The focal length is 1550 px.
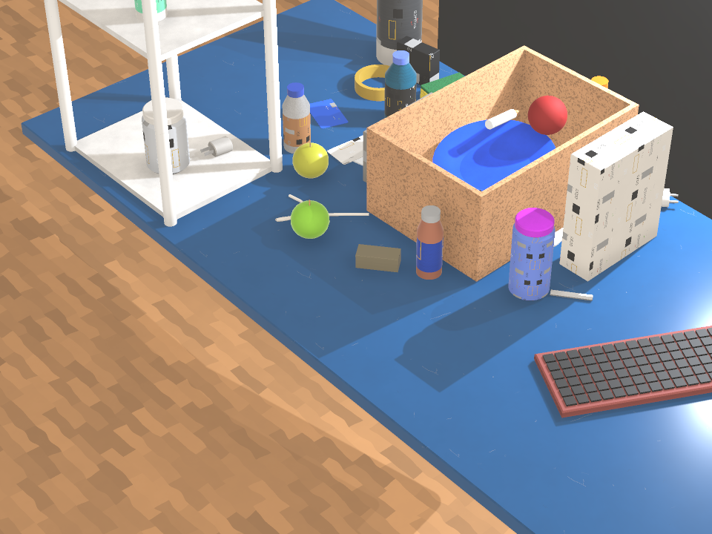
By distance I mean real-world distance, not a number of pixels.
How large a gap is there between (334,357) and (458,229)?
29.9 cm

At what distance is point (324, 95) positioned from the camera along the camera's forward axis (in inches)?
115.44

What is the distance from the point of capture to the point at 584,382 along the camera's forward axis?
2.295 m

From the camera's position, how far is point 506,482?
2163 mm

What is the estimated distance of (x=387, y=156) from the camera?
8.304 ft

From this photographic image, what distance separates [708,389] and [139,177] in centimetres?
104.9

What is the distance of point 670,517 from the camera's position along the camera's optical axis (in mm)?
2112

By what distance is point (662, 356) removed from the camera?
233.8 cm

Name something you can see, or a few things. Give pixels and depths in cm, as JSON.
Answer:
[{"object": "box", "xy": [421, 58], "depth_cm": 292.0}, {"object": "plate", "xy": [490, 151], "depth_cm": 264.8}]

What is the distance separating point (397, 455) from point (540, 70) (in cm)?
99.4

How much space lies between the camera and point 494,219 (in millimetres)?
2448

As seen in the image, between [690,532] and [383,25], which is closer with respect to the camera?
[690,532]

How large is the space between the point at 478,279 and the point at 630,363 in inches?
11.92

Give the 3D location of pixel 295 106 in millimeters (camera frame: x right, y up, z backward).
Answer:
(-106, 282, -2725)

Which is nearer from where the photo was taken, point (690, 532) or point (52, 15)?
point (690, 532)

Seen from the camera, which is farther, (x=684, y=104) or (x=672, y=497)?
(x=684, y=104)

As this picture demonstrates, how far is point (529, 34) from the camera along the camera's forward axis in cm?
331.8

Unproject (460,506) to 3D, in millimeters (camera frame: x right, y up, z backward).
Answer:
(218, -497, -3218)
